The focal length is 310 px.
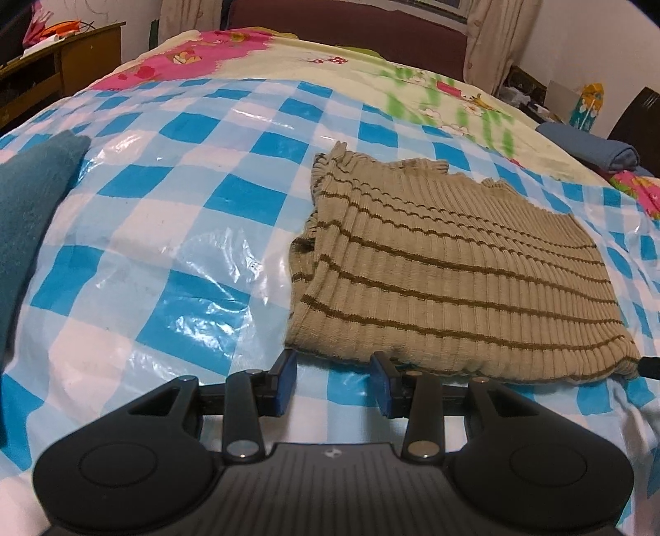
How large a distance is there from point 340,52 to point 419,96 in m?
0.522

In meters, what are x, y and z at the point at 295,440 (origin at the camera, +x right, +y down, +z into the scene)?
(-0.018, 0.074, 0.133)

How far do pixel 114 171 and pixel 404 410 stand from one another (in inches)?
12.09

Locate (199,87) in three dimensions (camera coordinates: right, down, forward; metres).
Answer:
(-0.215, -0.321, 0.390)

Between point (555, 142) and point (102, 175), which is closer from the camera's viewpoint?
point (102, 175)

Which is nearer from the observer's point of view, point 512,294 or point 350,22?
point 512,294

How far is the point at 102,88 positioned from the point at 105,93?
0.264ft

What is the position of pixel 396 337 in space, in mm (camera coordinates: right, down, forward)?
(37, 30, 173)

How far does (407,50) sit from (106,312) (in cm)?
212.5

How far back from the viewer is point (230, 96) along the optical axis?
35.1cm

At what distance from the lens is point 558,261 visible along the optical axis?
0.832 feet

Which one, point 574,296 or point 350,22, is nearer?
point 574,296

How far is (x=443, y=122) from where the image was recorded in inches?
20.51

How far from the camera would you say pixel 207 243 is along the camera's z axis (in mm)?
190

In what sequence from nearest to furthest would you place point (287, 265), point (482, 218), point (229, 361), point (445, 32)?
point (229, 361), point (287, 265), point (482, 218), point (445, 32)

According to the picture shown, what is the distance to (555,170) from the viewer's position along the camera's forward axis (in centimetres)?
48.9

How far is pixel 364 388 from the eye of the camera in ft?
0.550

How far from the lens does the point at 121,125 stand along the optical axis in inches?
10.87

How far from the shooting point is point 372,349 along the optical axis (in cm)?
17.1

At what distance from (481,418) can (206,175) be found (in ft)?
0.854

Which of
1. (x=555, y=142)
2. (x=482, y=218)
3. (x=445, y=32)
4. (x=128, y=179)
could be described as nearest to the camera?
(x=128, y=179)

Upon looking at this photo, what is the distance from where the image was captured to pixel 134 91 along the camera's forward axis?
39.0 cm

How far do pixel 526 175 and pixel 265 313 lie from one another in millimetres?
511
